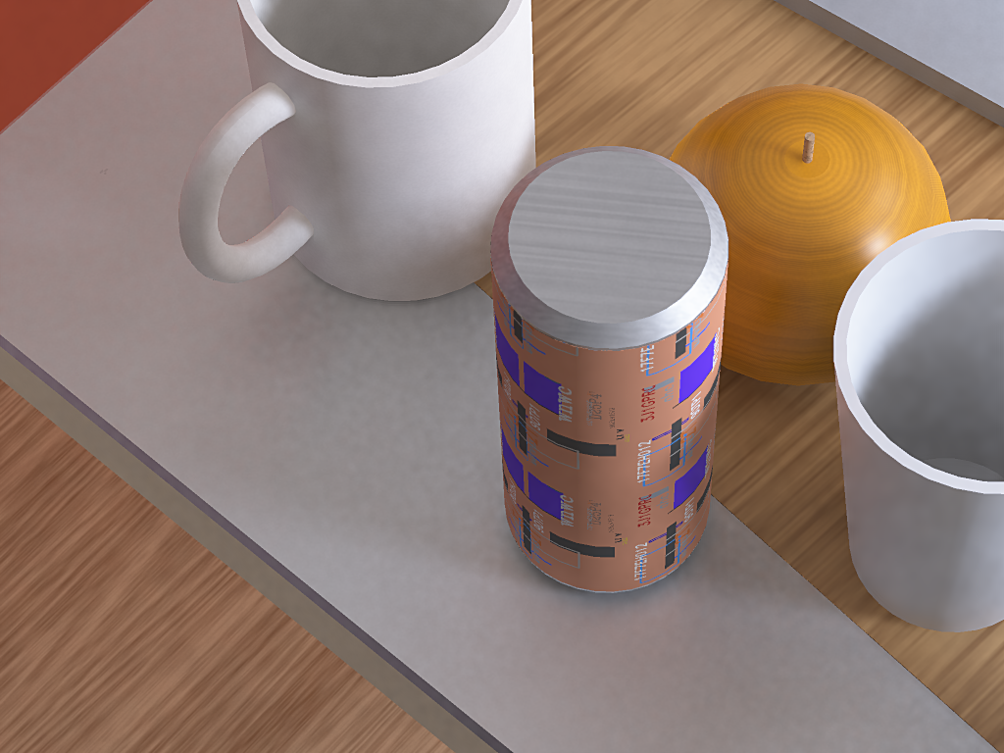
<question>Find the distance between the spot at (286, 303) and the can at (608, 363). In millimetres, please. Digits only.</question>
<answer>175</answer>
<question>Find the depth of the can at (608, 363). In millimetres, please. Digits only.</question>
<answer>666</answer>
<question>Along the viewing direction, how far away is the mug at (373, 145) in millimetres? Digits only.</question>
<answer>752</answer>
